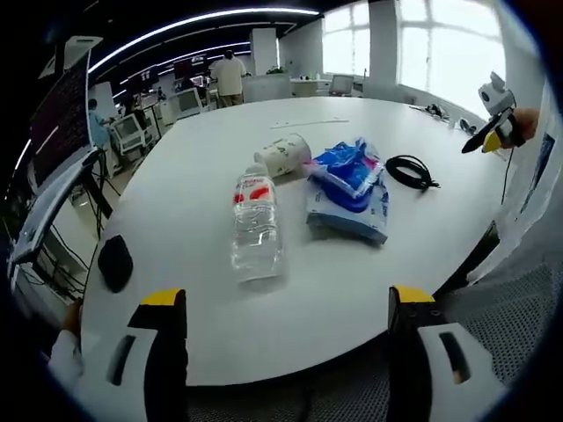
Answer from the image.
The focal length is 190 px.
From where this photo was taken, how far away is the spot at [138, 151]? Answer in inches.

90.0 in or so.

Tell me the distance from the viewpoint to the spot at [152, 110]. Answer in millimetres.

That's 2360 mm.

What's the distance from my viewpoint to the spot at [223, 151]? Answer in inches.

The camera is 17.2 in from the spot at [223, 151].

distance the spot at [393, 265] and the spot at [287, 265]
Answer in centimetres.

They're about 12.6 cm apart.

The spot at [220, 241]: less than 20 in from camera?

Yes

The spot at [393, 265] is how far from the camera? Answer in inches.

7.3 in.

